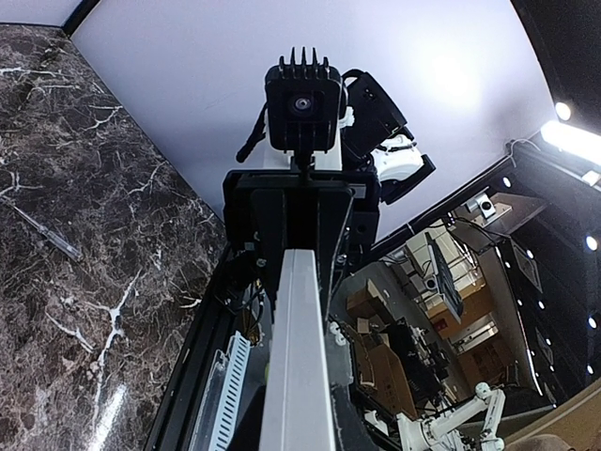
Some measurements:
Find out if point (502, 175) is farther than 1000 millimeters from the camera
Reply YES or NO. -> NO
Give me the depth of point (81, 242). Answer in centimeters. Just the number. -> 37.8
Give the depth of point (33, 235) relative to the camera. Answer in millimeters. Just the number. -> 311
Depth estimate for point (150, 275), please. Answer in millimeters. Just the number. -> 466
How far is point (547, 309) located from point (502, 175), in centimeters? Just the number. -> 527.4
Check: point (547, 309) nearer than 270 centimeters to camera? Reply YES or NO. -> NO
